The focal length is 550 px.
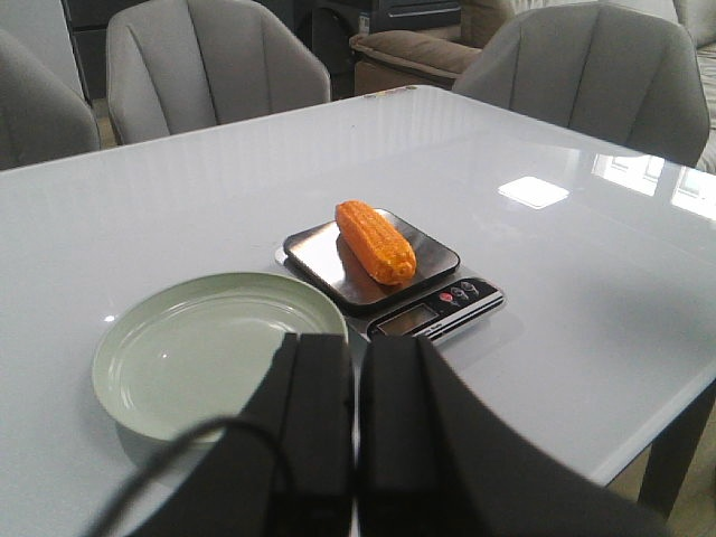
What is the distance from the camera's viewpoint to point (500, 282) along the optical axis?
0.572 m

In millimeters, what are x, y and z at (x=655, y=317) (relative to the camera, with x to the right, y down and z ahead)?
(283, 70, 528)

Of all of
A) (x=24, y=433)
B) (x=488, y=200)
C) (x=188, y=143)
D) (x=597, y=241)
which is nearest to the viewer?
(x=24, y=433)

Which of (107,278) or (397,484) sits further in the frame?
(107,278)

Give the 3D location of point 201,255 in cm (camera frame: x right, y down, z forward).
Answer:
(-17.4, 1.3, 60.8)

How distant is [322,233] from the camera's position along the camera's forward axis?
577mm

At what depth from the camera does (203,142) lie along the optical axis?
35.17 inches

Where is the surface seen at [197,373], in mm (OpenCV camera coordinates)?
(-130, 104, 443)

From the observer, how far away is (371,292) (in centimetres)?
49.1

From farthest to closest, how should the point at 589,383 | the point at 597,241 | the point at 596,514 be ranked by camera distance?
the point at 597,241, the point at 589,383, the point at 596,514

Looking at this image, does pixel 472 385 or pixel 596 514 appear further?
pixel 472 385

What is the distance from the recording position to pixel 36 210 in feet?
2.270

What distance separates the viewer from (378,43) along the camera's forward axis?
6.473ft

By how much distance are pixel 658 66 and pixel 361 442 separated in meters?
1.147

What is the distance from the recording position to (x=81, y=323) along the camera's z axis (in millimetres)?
507

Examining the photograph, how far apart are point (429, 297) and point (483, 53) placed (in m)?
0.820

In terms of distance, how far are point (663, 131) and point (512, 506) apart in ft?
3.762

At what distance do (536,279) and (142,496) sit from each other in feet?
1.359

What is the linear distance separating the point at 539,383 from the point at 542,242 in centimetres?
23.2

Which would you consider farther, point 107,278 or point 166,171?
point 166,171

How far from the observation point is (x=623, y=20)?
1.057 meters

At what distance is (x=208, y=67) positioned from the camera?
4.038ft

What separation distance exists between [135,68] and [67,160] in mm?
359
